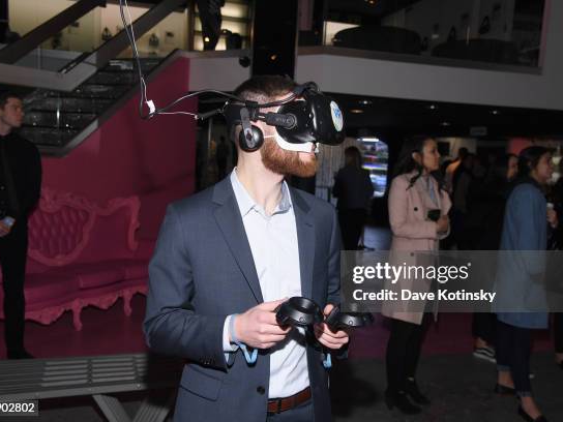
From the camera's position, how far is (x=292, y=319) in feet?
3.92

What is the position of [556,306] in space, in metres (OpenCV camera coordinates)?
(2.70, 0.94, 5.26)

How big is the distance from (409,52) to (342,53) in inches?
47.0

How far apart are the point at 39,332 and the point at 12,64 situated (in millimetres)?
3345

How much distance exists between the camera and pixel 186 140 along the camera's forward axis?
8.01m

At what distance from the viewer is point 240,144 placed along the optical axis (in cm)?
156

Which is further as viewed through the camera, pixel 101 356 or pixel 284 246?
pixel 101 356

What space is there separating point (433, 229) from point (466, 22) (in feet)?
22.6

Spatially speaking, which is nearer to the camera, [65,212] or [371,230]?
[65,212]

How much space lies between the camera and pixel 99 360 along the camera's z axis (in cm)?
287

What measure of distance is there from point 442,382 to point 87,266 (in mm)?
3416

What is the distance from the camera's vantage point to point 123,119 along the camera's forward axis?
22.7 feet

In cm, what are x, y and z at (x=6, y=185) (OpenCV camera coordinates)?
(-197, -18, 385)

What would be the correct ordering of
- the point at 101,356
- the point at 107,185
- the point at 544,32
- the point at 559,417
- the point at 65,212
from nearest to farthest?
the point at 101,356 → the point at 559,417 → the point at 65,212 → the point at 107,185 → the point at 544,32

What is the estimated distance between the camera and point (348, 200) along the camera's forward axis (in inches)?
304

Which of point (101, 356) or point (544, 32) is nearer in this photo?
point (101, 356)

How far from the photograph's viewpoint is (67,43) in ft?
27.3

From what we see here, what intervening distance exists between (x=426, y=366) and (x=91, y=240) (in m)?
3.55

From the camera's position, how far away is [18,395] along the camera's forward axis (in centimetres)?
243

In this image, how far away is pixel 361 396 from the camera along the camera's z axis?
372 centimetres

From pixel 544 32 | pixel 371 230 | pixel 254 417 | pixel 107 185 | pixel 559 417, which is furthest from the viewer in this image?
pixel 371 230

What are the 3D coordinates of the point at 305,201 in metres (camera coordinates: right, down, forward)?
(0.08, -0.03, 1.76)

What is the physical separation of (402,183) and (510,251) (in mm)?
797
